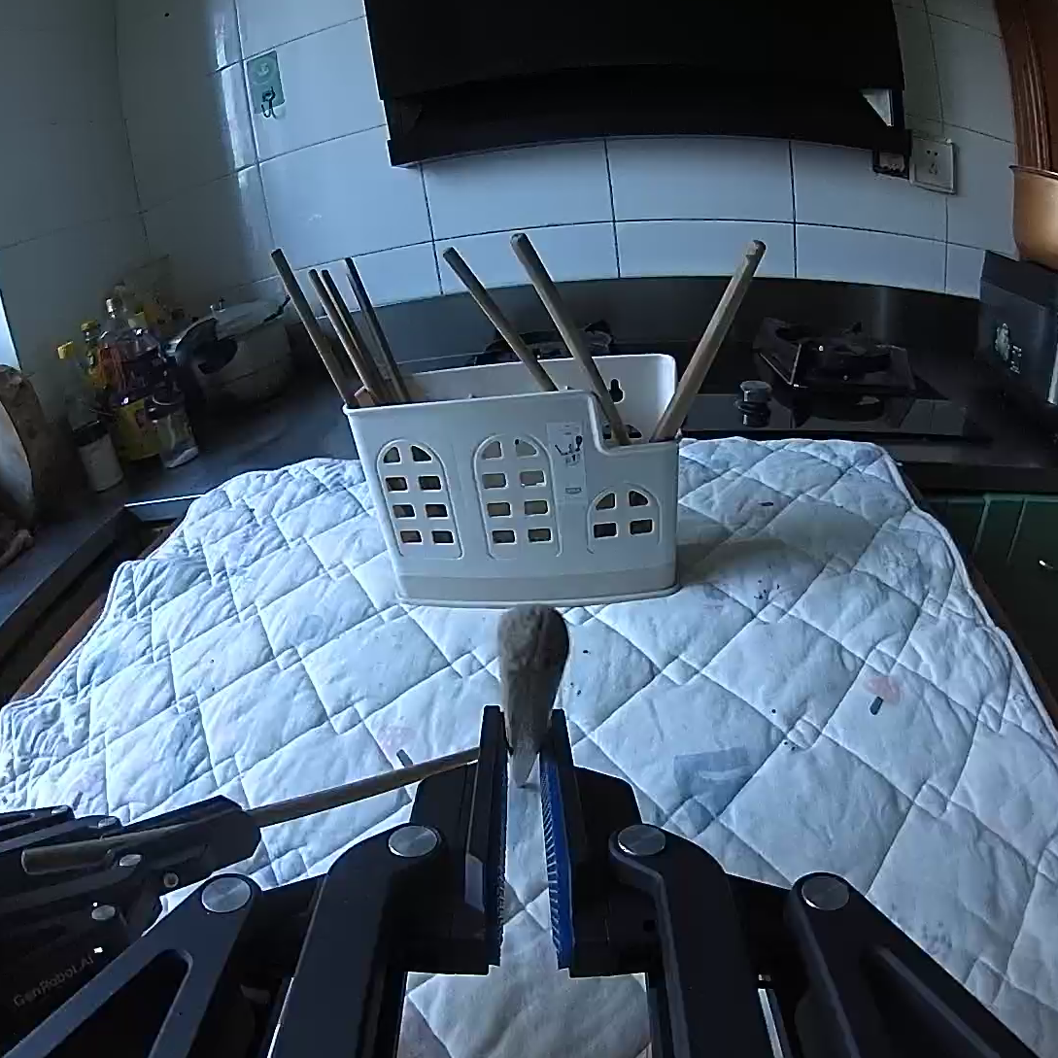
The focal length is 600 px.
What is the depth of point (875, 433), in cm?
60.1
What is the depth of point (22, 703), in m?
0.352
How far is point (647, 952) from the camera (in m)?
0.066
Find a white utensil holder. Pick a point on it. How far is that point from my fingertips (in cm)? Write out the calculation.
Where the fingertips would meet: at (518, 742), depth ≈ 12.9 cm
White utensil holder: at (503, 492), depth ≈ 34.7 cm
Ahead = object depth − fingertip depth = 34.7 − 12.9 = 21.8 cm
Right of the fingertips ≈ -0.7 cm
Down from the fingertips ≈ -8.6 cm
Total distance = √(ahead² + right² + down²) = √(21.8² + (-0.7)² + (-8.6)²) = 23.4 cm
